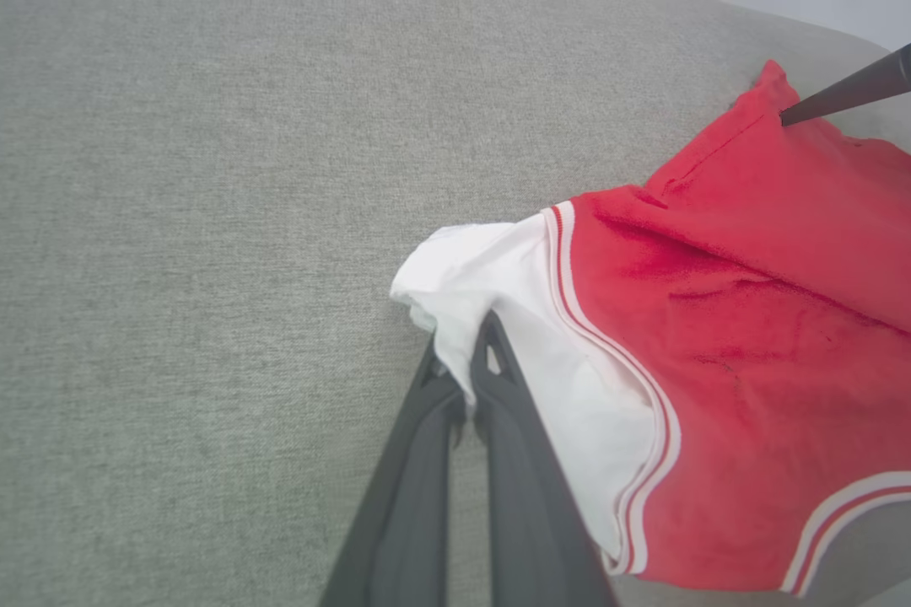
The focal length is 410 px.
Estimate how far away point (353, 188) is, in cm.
19.4
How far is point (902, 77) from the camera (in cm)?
22.6
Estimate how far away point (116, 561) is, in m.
0.12
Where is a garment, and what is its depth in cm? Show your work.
Pixel: (769, 304)
Edges: (648, 182), (846, 524)
Size in pixels = √((846 - 648)² + (524 - 182)²) = 395 px
True size ≈ 20.2 cm
Distance = focal length × true size / size in pixels = 410 × 20.2 / 395 = 21.0 cm
